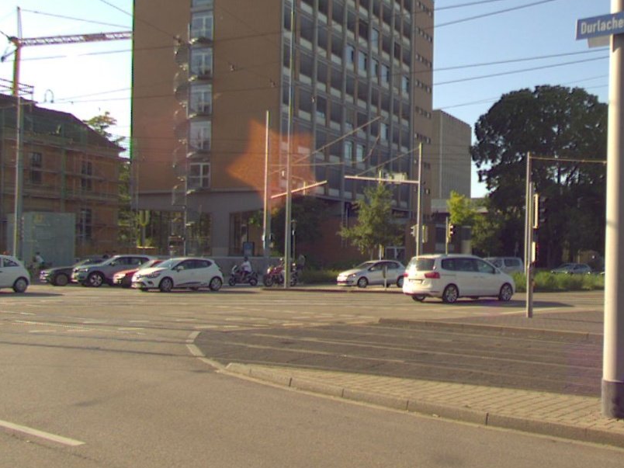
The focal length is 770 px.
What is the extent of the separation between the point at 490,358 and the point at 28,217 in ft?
153

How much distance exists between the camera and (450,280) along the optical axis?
88.2ft

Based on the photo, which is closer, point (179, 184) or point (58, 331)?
point (58, 331)

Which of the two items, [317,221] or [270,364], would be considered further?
[317,221]

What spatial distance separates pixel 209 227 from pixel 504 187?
30.2m

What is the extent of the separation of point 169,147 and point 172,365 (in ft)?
232

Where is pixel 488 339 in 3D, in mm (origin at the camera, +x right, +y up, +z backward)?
(3700, -2143, -15931)

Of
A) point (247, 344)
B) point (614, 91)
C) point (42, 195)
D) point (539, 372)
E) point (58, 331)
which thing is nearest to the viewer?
point (614, 91)

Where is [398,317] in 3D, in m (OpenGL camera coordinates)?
(2.38, -2.22, -20.93)

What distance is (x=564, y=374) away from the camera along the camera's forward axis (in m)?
11.2

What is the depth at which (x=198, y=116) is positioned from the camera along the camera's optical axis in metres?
76.9

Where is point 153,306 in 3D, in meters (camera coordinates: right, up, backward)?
(-5.06, -2.26, -25.47)

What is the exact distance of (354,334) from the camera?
654 inches

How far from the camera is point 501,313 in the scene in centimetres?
2253

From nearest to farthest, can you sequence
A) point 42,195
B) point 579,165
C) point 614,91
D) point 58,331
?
point 614,91 → point 58,331 → point 42,195 → point 579,165

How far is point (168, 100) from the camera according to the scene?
265 feet

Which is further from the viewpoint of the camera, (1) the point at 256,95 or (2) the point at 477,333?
(1) the point at 256,95

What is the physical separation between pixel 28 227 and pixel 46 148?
12.0 m

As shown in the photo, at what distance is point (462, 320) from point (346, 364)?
8.51 metres

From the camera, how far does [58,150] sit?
65430mm

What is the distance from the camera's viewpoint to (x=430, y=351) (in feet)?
45.0

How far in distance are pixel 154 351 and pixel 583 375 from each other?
717 cm

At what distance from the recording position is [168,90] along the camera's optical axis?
3183 inches
